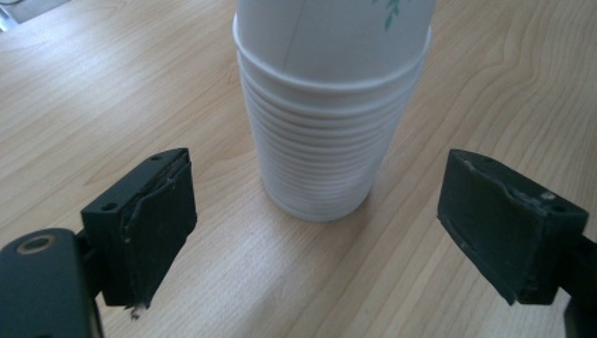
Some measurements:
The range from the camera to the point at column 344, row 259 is 6.8in.
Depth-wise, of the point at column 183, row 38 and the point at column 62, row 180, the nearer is the point at column 62, row 180.
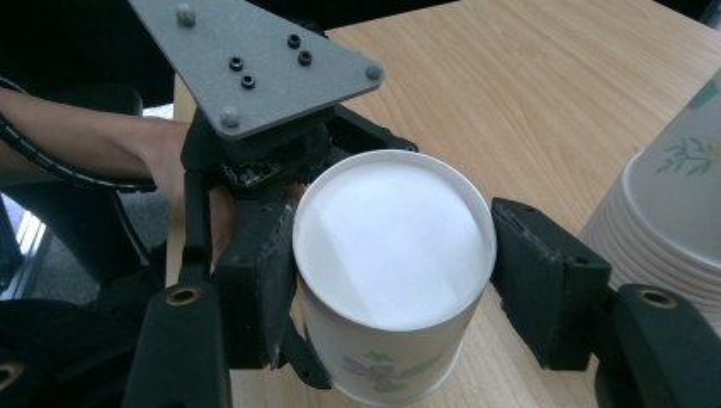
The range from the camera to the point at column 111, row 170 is 9.5in.
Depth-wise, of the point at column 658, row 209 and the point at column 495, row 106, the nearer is the point at column 658, row 209.
